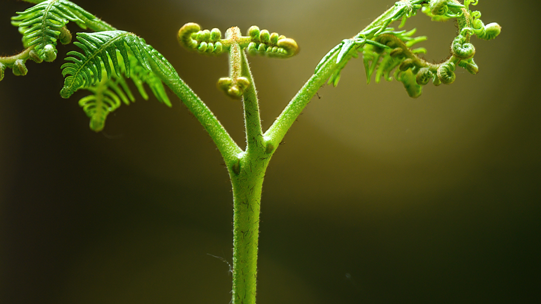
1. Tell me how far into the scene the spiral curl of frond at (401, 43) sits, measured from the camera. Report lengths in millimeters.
245
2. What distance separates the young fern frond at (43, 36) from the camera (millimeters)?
237
